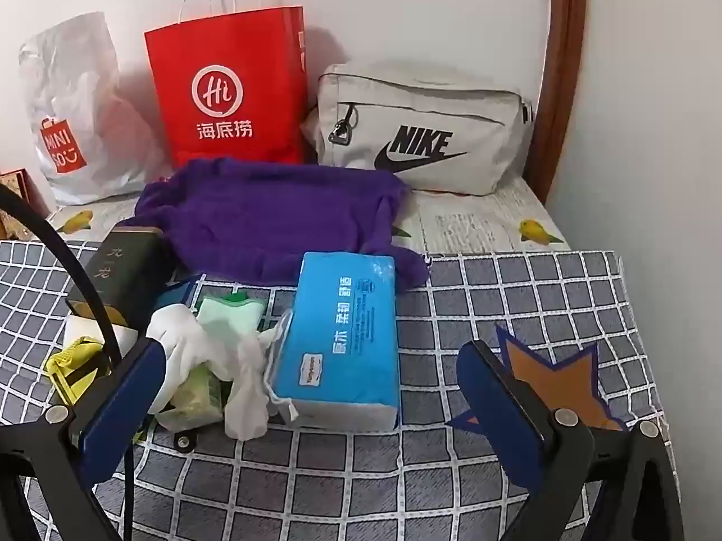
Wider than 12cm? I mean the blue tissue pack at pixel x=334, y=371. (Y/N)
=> N
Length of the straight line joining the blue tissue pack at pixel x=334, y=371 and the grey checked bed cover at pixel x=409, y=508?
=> 12.2cm
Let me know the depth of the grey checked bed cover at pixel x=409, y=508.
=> 18.5cm
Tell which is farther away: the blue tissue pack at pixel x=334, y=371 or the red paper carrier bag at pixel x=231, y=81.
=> the red paper carrier bag
